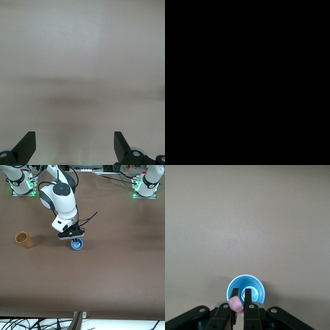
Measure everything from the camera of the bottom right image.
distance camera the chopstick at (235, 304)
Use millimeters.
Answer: Roughly 123 mm from the viewpoint.
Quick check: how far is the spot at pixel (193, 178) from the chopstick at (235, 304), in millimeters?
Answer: Roughly 447 mm in a straight line.
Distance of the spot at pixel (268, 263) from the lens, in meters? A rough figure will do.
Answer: Approximately 0.38 m.
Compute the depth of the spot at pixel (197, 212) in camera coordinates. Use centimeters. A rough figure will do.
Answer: Looks like 42 cm.
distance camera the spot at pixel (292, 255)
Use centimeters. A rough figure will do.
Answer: The spot at pixel (292, 255) sits about 38 cm away.
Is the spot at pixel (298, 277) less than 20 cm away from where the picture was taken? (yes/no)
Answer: No
